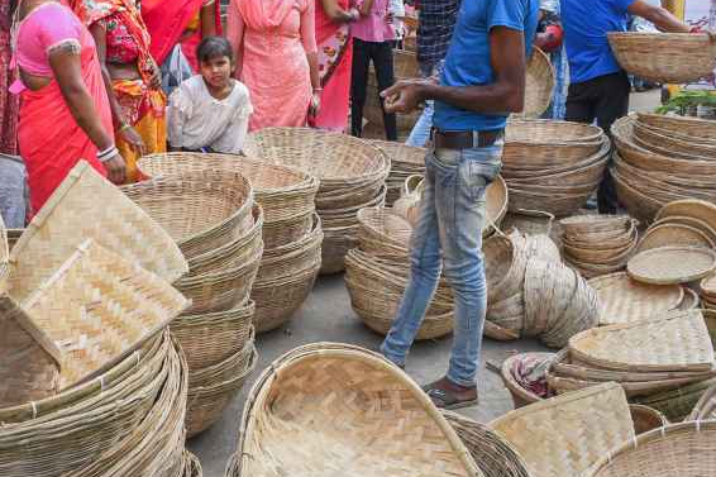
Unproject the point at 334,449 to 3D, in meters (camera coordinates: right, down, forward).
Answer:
(-0.06, 0.50, 2.06)

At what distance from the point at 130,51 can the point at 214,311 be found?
1510mm

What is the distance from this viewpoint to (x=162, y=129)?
3983mm

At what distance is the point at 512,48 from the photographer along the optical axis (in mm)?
2740

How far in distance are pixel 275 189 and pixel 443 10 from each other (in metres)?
2.36

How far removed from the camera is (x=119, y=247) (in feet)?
6.88

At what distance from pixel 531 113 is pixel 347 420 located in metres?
4.14

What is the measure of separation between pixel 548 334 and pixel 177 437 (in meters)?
2.28

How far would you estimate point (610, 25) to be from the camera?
5.04 m

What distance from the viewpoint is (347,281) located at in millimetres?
3805

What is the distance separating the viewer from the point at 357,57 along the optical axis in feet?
21.3

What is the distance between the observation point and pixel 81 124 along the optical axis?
9.51 feet

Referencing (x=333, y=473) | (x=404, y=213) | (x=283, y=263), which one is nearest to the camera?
(x=333, y=473)

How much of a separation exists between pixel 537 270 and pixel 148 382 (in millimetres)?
2417

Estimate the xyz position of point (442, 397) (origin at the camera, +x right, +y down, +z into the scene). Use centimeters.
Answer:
(30, 57, 319)

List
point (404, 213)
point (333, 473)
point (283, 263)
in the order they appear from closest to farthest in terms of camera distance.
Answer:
point (333, 473), point (283, 263), point (404, 213)

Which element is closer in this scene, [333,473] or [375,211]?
[333,473]

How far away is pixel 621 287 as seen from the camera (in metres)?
4.12

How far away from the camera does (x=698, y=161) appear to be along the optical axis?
4.63m

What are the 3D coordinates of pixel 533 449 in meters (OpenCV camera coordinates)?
(0.48, 0.59, 2.50)

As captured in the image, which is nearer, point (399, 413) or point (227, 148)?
point (399, 413)

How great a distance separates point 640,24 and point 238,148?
711 cm

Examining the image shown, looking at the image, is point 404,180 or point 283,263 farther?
point 404,180
